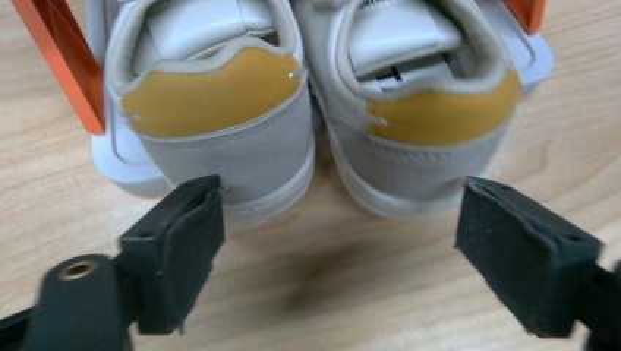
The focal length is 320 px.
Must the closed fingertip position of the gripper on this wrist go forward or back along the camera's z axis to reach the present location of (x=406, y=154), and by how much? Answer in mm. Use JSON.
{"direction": "back", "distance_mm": 21}

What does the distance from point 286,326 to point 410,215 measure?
0.07m

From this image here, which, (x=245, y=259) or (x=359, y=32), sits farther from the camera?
(x=245, y=259)

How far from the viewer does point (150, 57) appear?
0.346 feet

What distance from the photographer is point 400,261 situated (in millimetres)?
140

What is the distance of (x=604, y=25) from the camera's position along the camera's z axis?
0.652ft

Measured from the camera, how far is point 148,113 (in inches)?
3.21

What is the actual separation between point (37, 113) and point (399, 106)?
0.19 metres

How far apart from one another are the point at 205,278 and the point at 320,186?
8.4cm

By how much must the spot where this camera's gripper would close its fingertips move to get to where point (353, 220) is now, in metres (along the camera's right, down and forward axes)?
(0.010, 0.013, 0.033)

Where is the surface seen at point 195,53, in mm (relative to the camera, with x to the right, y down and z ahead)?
(-40, -43, 110)

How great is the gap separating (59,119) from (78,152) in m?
0.03

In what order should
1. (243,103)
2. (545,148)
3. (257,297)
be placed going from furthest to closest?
(545,148) > (257,297) > (243,103)

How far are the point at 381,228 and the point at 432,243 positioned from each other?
0.02 metres

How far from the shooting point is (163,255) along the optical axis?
0.06 metres

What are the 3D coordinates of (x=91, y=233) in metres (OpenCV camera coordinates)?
(-0.099, 0.026, 0.142)

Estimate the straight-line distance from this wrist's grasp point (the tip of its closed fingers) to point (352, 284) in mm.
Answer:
46

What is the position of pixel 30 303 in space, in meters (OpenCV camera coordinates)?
(-0.114, 0.052, 0.129)

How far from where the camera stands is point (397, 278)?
5.39 inches

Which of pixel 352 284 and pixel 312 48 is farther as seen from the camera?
pixel 352 284

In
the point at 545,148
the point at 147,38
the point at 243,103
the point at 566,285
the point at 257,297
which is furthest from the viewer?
the point at 545,148

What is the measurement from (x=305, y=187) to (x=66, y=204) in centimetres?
11.7

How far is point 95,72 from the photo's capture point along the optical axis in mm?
158

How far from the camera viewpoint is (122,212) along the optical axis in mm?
146

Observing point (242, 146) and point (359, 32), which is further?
point (359, 32)

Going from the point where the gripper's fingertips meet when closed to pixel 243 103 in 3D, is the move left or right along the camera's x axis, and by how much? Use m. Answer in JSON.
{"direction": "left", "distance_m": 0.027}

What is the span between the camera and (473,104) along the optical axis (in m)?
0.08
